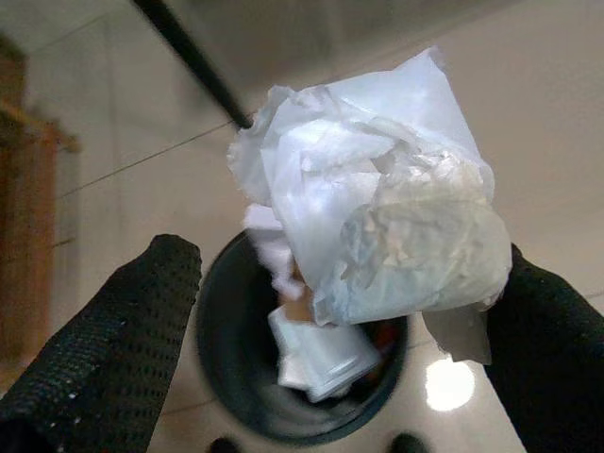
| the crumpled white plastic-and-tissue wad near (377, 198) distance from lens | 2.8 inches |
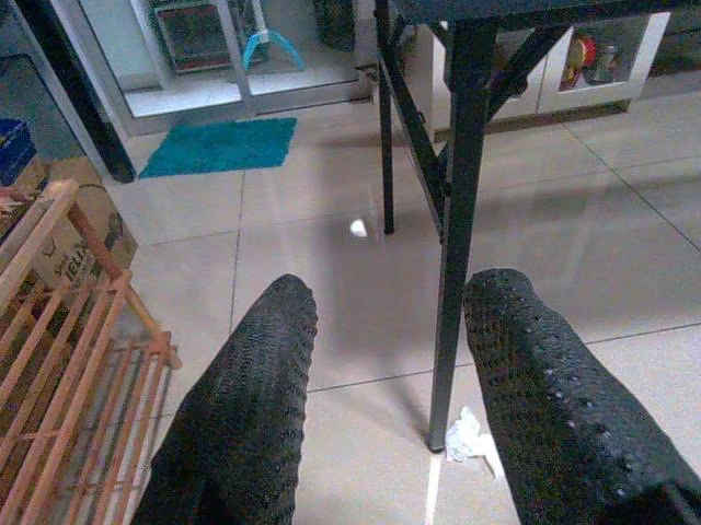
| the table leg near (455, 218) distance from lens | 16.9 inches |
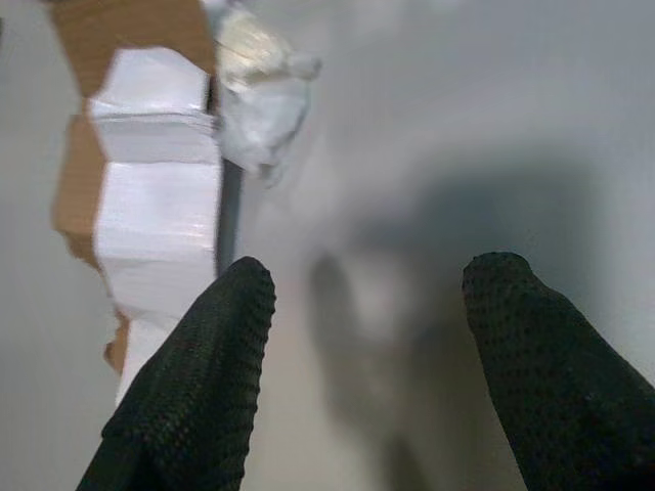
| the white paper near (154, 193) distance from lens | 7.2 inches |
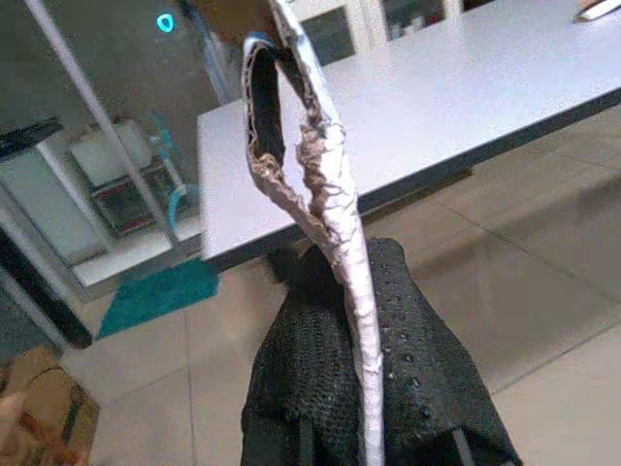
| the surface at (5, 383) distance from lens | 36.5 inches |
